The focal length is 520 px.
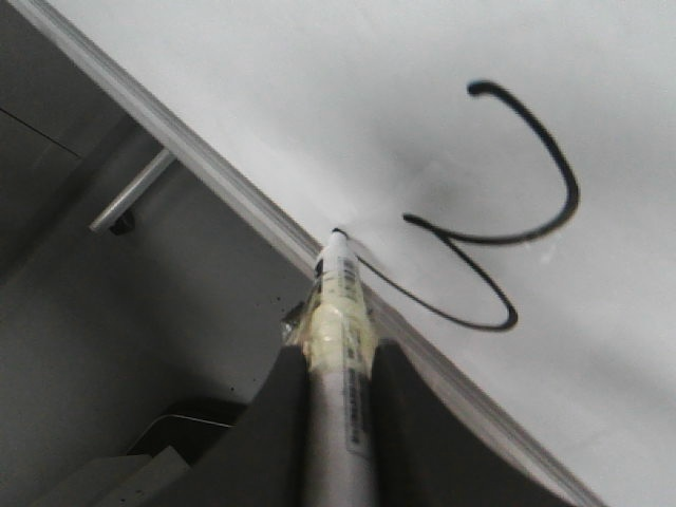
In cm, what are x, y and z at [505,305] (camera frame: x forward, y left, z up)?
(15.7, -4.9, -1.9)

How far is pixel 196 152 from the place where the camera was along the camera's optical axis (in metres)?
0.228

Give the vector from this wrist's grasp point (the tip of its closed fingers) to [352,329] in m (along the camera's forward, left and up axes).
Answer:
(0.006, -0.002, 0.011)

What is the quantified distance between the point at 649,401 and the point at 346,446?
0.320ft

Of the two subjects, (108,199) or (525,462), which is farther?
(108,199)

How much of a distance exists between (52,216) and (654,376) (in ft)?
4.170

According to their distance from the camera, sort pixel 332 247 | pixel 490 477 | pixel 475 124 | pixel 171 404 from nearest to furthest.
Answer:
pixel 490 477
pixel 475 124
pixel 332 247
pixel 171 404

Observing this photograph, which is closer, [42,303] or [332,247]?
[332,247]

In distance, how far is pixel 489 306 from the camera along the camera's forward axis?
0.162 m

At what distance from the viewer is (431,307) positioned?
18.1 cm

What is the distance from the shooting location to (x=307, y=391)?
0.099m

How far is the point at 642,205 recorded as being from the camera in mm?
115

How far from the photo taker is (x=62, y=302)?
3.836 ft

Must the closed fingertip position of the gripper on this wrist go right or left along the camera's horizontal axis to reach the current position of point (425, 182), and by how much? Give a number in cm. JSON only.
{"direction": "right", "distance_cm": 2.4}

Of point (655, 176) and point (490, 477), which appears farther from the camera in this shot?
point (655, 176)

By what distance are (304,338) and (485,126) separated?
0.069m

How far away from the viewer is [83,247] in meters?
1.188

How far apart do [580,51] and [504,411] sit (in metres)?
0.126

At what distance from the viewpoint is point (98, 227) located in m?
1.130

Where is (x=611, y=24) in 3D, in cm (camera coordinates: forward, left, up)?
(10.0, -5.2, 4.2)

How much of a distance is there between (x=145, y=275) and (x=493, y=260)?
3.658 ft

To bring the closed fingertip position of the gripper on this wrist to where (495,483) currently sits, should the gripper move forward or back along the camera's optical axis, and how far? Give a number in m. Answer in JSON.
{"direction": "back", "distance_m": 0.052}

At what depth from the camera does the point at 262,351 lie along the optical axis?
1.070 meters

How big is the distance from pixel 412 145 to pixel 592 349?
76 millimetres

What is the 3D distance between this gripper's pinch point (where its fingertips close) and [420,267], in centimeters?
6.6

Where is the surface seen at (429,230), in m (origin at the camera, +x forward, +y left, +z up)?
(0.162, -0.027, 0.004)

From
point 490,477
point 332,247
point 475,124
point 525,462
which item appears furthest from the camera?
point 525,462
